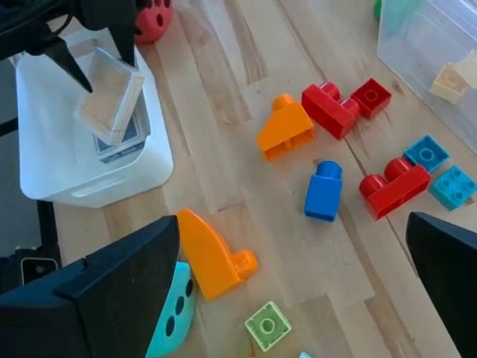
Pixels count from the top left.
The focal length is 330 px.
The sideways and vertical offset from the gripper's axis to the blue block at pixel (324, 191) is 4 cm right and 7 cm down.
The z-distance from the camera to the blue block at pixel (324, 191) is 32 cm.
